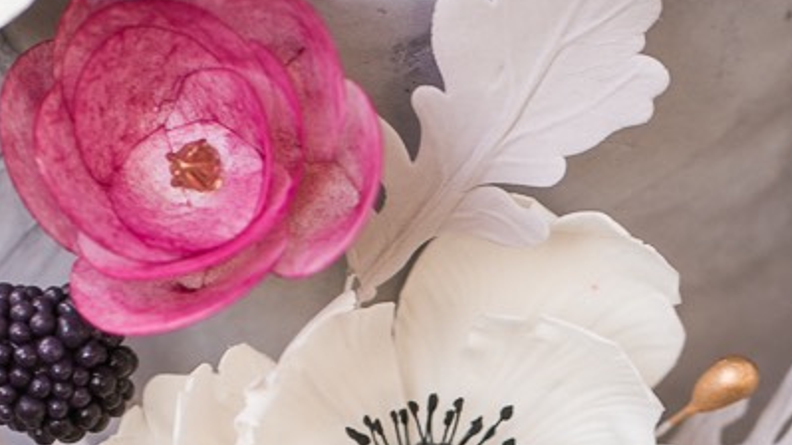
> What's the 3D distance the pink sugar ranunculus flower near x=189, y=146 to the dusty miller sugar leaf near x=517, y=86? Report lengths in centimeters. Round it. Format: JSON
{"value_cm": 4}
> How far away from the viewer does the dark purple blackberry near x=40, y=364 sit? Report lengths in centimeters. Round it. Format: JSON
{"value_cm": 42}
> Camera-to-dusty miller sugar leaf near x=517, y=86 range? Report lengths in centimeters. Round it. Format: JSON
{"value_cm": 42}
